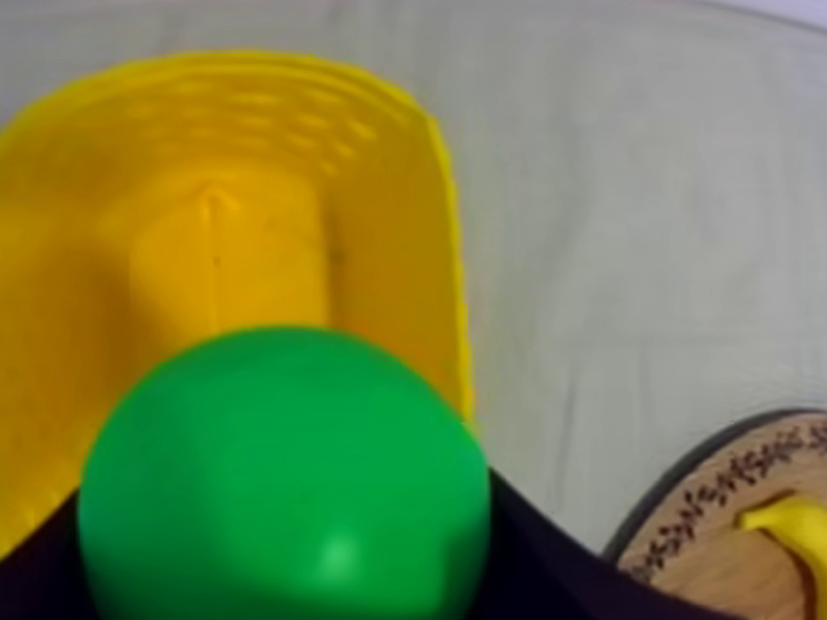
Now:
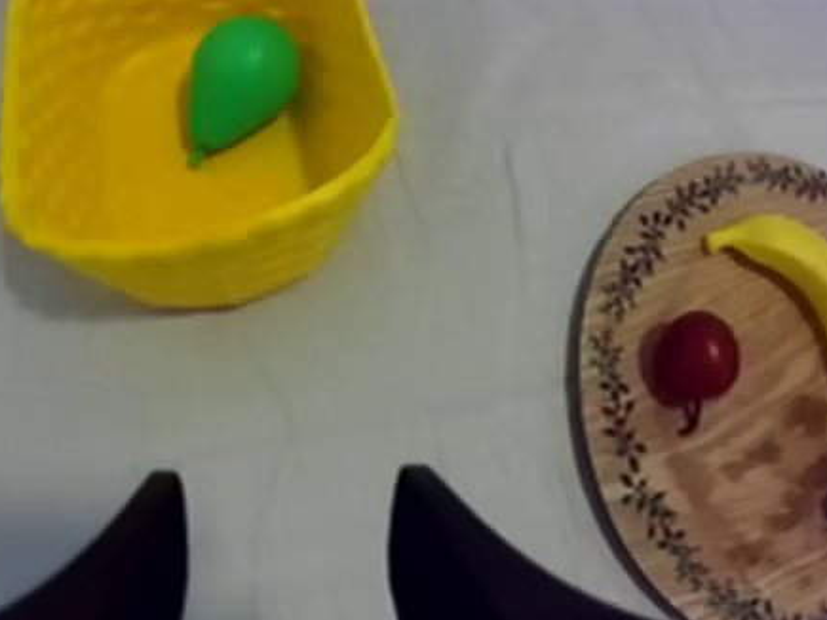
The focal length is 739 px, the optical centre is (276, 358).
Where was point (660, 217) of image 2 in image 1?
[705, 493]
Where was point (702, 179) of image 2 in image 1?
[760, 448]
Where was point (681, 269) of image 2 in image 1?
[706, 546]
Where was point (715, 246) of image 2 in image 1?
[746, 526]
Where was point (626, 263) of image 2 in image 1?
[656, 544]
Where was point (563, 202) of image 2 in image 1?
[615, 458]
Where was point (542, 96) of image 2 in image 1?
[628, 313]
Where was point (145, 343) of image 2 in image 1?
hidden
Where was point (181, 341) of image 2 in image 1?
hidden
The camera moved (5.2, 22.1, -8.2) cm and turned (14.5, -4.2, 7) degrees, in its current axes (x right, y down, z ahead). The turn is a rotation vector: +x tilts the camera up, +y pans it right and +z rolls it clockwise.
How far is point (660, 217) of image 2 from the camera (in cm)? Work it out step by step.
In image 1: (705, 493)
Lens distortion: too large to triangulate
Depth ≈ 40.5 cm
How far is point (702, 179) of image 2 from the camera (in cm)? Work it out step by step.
In image 1: (760, 448)
Lens distortion: too large to triangulate
Depth ≈ 40.8 cm
